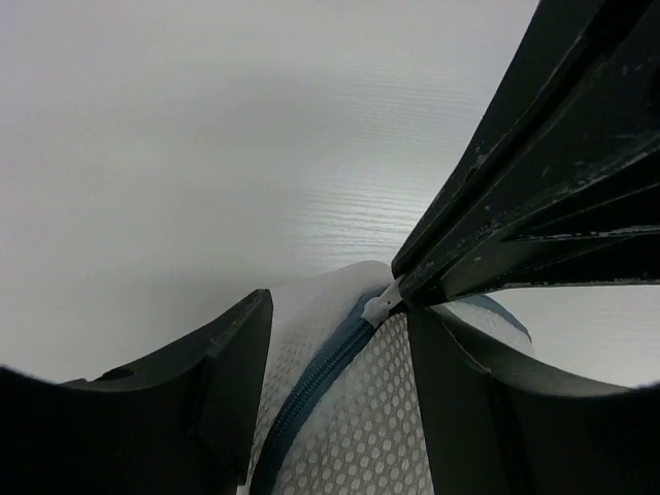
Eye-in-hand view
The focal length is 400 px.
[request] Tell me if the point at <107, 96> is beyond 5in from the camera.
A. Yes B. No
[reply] A
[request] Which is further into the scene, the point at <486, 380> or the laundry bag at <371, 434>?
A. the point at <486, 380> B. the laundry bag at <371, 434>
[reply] B
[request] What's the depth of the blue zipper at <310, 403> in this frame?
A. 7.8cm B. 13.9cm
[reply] B
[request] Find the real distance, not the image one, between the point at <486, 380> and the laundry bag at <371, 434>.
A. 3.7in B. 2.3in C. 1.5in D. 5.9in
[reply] A
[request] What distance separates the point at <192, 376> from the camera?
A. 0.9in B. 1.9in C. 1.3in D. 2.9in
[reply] D
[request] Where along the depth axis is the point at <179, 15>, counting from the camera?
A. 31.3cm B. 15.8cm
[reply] A
